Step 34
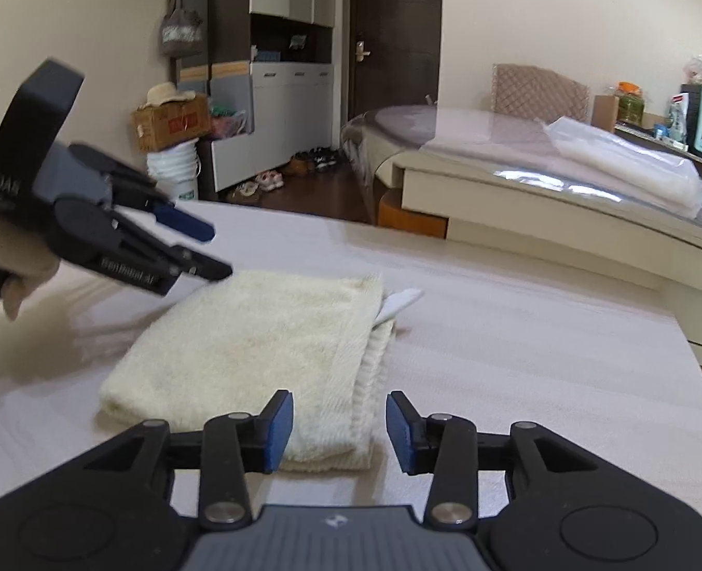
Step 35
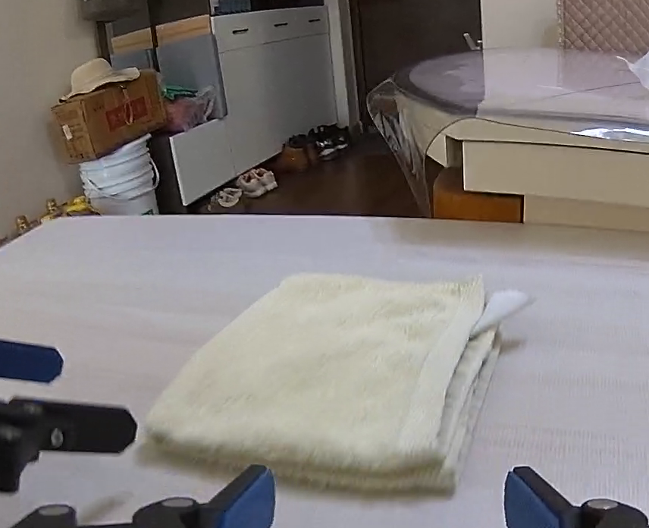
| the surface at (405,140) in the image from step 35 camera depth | 52.1 cm. |
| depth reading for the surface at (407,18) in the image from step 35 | 315.7 cm. |
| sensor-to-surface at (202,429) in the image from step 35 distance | 22.4 cm. |
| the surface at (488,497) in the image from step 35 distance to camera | 18.8 cm. |
